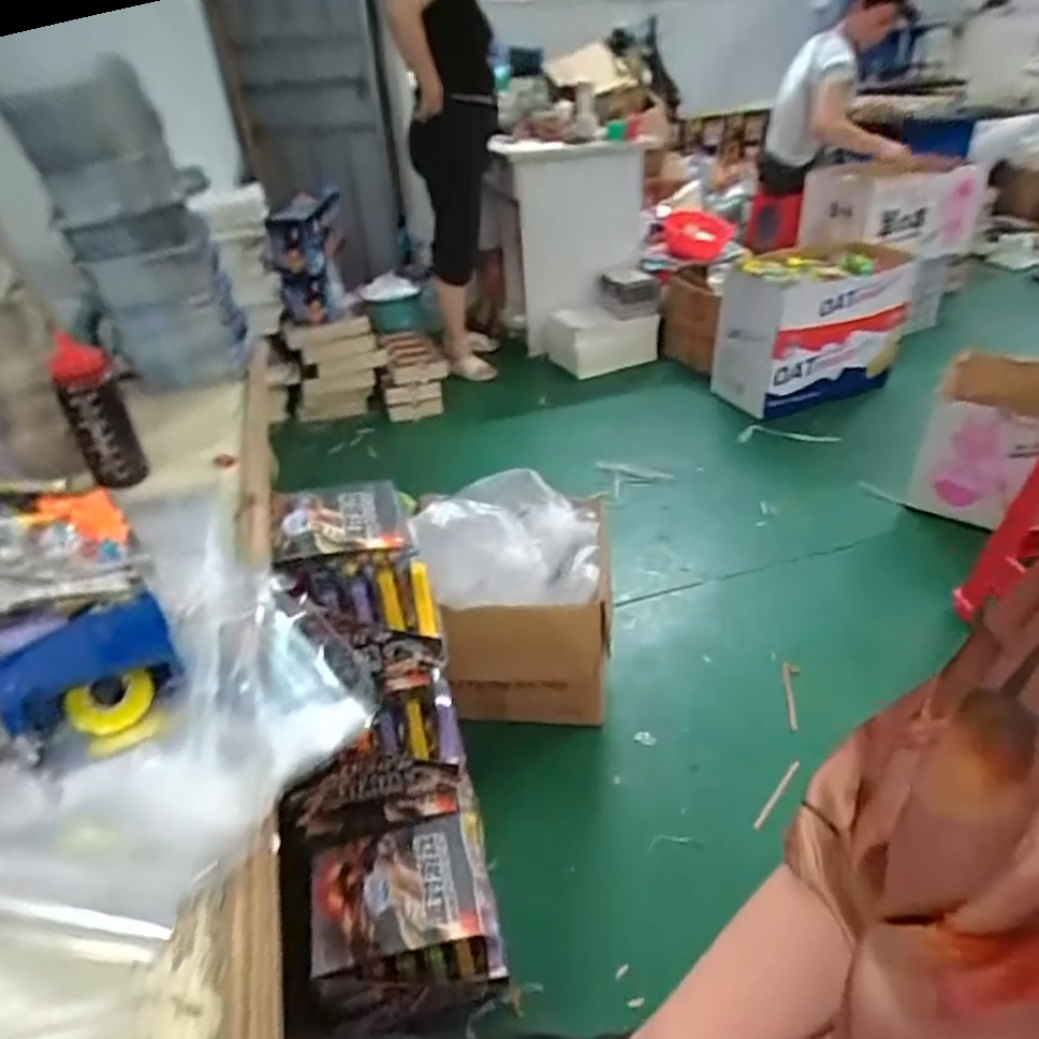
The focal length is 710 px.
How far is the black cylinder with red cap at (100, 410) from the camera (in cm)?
86.4
